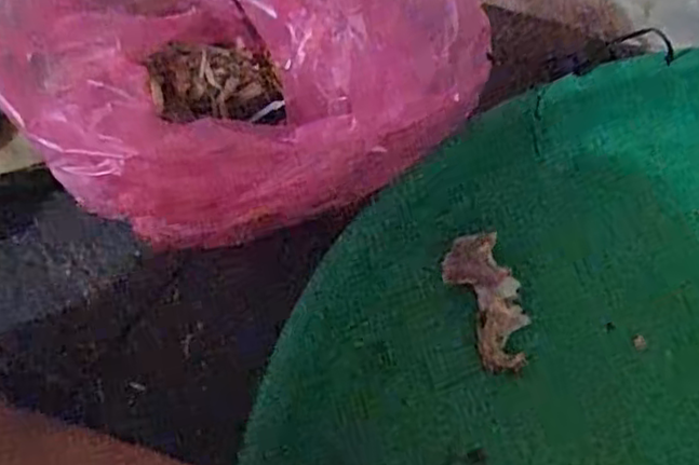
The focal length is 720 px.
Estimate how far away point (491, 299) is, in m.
0.407
